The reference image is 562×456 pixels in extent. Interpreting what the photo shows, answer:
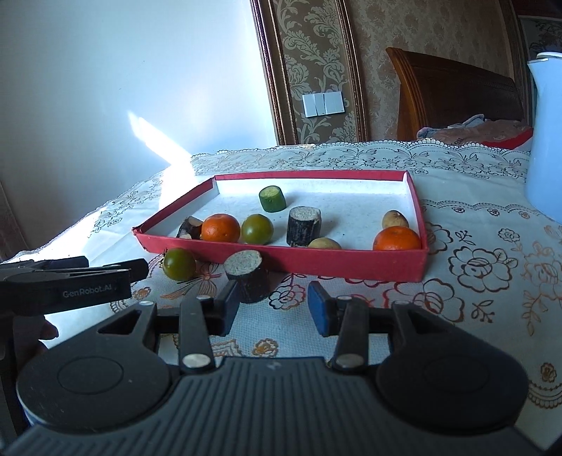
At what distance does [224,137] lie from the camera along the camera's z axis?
93.7 centimetres

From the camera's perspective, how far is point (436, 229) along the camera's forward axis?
245 mm

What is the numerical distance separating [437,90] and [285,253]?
1.332m

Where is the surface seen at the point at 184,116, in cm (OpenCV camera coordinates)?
(-32.2, -38.7, 86.6)

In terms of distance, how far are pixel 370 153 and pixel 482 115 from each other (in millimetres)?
1335

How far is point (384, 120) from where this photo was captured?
109.7cm

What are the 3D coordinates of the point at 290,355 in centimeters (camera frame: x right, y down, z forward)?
(1.2, 8.9, 15.9)

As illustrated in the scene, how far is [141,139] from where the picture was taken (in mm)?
849

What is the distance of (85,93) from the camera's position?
0.702m

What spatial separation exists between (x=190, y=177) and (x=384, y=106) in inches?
38.07

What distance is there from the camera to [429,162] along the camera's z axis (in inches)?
17.17

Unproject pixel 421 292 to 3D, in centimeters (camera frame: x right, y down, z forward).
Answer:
(11.9, 5.6, 18.0)

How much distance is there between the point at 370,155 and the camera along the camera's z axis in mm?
516

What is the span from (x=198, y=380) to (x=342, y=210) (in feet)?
0.965

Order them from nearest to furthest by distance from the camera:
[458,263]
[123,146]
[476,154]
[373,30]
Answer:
[458,263]
[476,154]
[123,146]
[373,30]

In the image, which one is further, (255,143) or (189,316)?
(255,143)

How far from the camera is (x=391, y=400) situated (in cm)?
4.0

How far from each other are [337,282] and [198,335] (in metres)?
0.166

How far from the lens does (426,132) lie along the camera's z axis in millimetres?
977

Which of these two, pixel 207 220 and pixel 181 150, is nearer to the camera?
pixel 207 220

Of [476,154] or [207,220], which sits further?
[476,154]

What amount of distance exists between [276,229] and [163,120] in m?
0.775

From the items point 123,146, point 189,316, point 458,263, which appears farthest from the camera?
point 123,146
